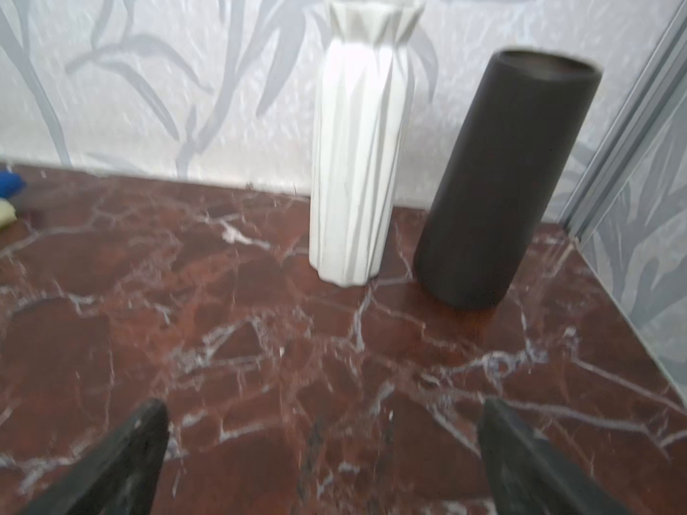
delta to the dark cylindrical vase @ (536, 92) (gripper frame): right: 0.147m, then up: 0.064m, then forward: 0.168m
finger-to-white vase @ (365, 77) gap: 0.211m
